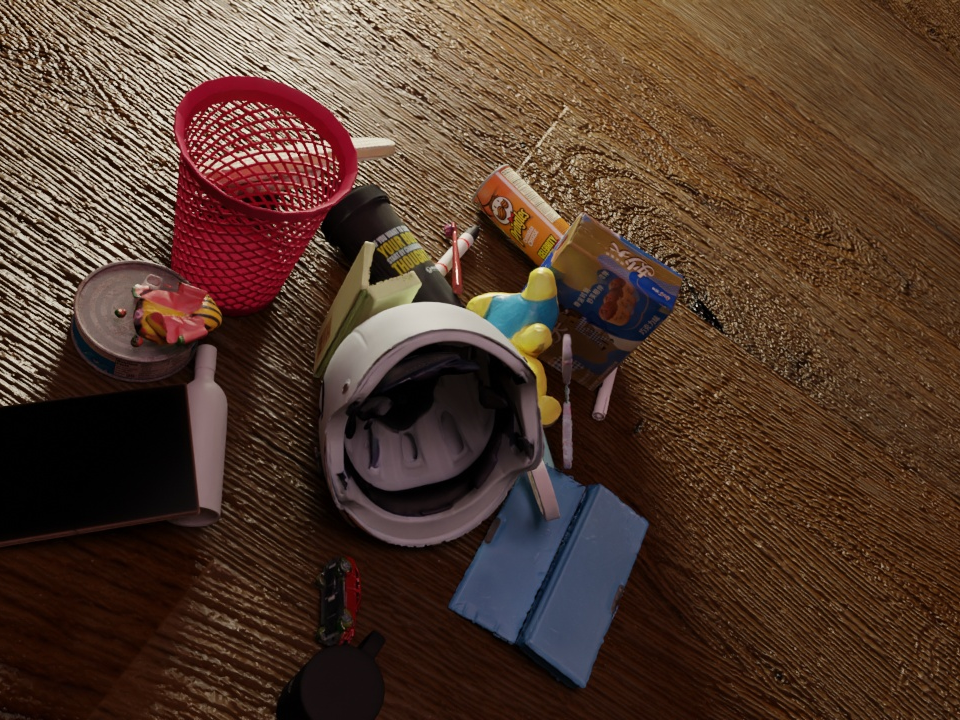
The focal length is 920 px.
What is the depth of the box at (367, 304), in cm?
102.0
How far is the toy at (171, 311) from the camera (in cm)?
95.8
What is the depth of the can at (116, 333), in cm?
98.6
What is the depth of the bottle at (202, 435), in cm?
94.7
